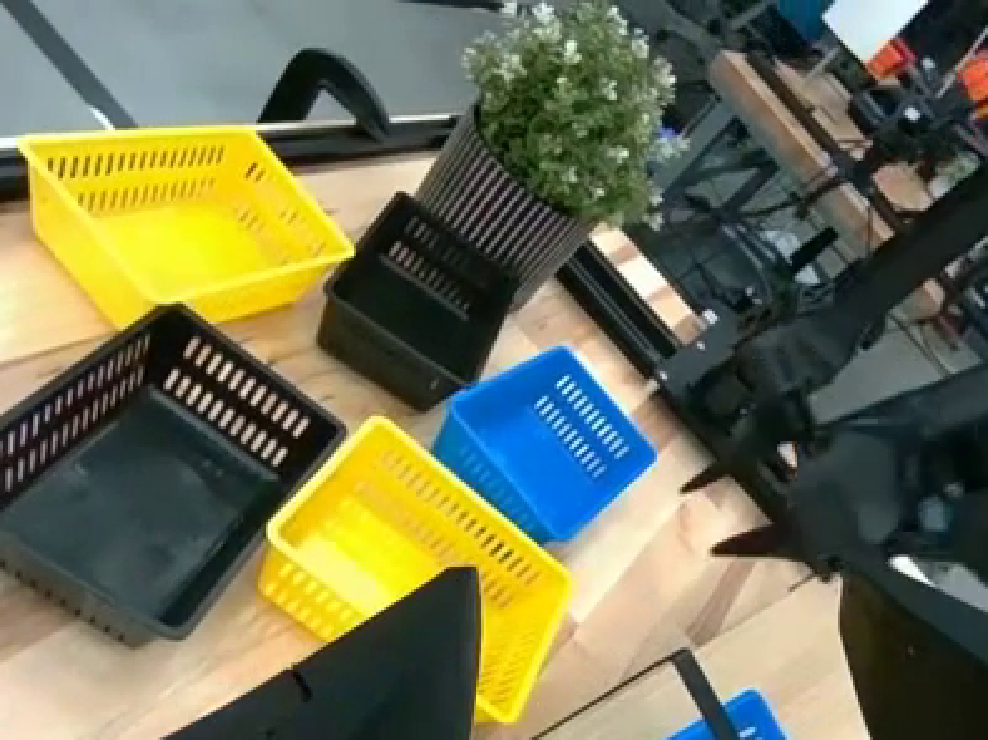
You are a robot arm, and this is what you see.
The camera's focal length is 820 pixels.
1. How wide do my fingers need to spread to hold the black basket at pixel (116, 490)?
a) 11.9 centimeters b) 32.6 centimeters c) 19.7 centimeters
a
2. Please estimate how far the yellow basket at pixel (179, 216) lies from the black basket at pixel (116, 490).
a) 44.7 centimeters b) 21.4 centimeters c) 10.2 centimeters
b
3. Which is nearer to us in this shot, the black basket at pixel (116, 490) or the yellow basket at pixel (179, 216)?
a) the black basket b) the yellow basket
a
